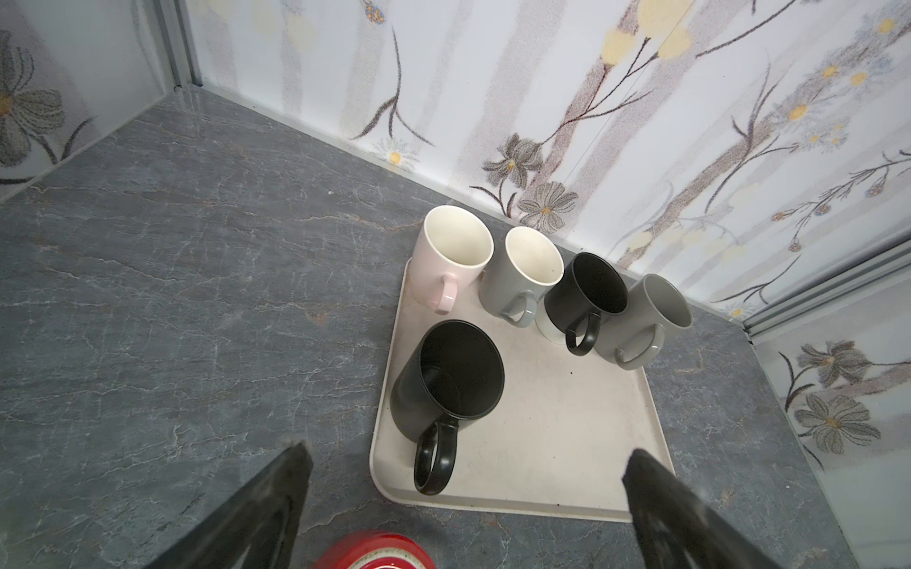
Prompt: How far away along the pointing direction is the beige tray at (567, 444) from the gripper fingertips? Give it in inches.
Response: Still 7.3 inches.

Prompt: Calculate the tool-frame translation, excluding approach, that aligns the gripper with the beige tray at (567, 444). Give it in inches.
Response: The gripper should go 4.7 inches to the right and 9.2 inches down.

